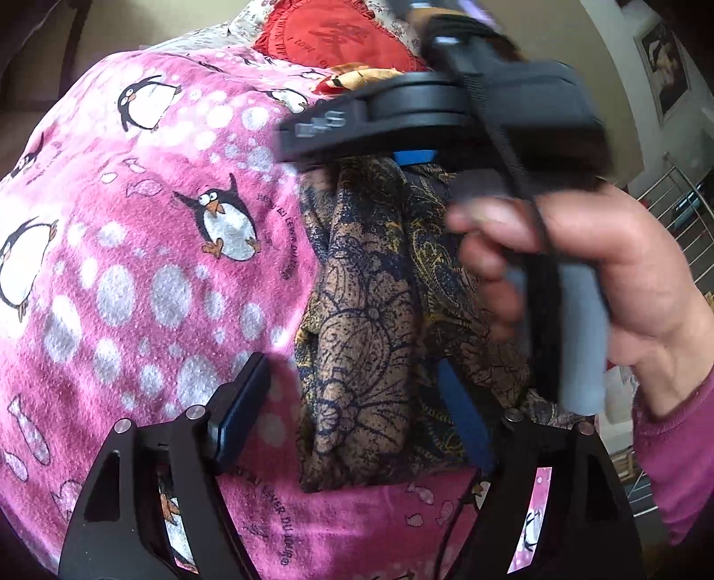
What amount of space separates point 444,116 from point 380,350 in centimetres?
9.3

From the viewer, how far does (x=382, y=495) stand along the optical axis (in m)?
0.115

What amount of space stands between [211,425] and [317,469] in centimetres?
5.0

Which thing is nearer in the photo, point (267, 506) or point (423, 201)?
point (267, 506)

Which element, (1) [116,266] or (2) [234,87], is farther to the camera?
(2) [234,87]

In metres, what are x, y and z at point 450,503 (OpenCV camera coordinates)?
(0.061, 0.133, 0.127)

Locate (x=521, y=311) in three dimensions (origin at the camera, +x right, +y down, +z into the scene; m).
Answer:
(0.067, 0.008, 0.094)

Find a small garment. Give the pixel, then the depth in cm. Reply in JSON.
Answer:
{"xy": [362, 320], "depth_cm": 11.6}

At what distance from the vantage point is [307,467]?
0.096 metres

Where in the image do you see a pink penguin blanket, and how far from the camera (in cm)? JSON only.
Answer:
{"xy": [134, 249], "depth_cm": 8.4}

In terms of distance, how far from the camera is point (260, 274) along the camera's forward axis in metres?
0.126

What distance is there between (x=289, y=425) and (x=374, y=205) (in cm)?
11.7

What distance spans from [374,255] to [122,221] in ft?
0.392

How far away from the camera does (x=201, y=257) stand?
107mm

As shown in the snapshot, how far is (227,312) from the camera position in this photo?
0.107 meters

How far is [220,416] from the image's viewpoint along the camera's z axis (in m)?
0.068

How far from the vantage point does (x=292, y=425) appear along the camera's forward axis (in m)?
0.108

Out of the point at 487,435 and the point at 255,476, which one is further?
the point at 255,476

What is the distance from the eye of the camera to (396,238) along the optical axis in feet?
0.466
